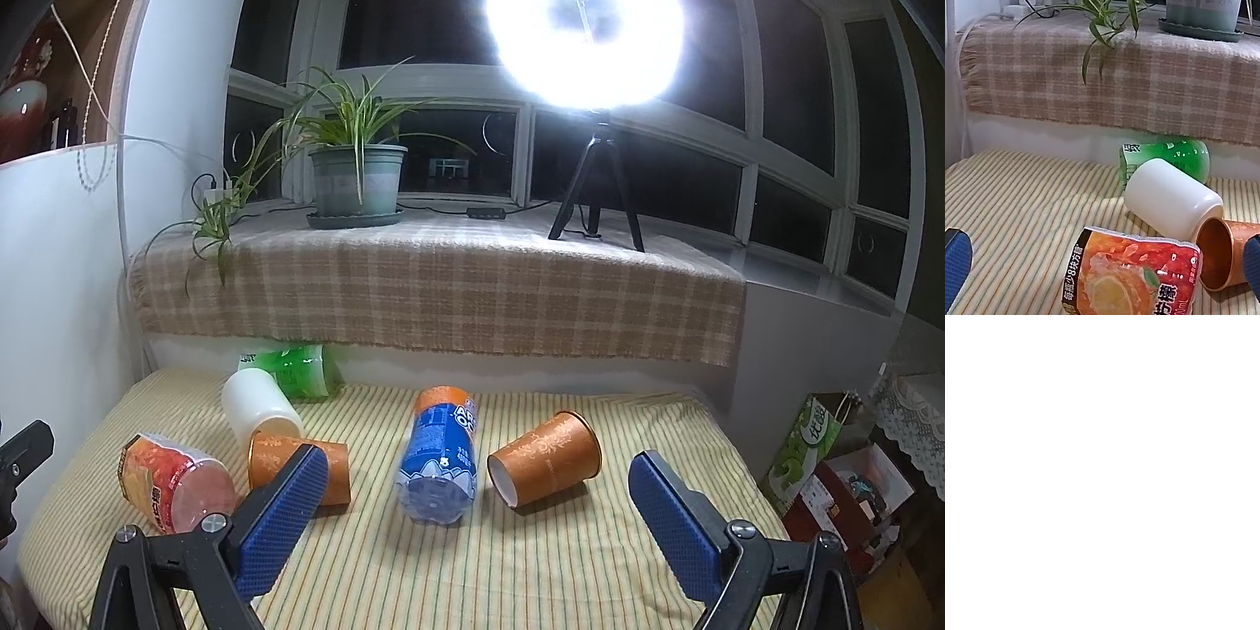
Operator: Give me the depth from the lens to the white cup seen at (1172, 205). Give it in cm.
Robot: Approximately 33.8cm.
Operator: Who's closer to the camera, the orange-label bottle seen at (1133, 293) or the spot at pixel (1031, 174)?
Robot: The orange-label bottle seen at (1133, 293).
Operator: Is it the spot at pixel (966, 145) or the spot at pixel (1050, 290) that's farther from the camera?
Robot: The spot at pixel (966, 145).
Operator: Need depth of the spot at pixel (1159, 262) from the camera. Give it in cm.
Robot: Approximately 23.0cm.
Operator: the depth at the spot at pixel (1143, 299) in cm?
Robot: Approximately 21.9cm.
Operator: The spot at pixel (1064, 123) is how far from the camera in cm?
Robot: Approximately 49.7cm.
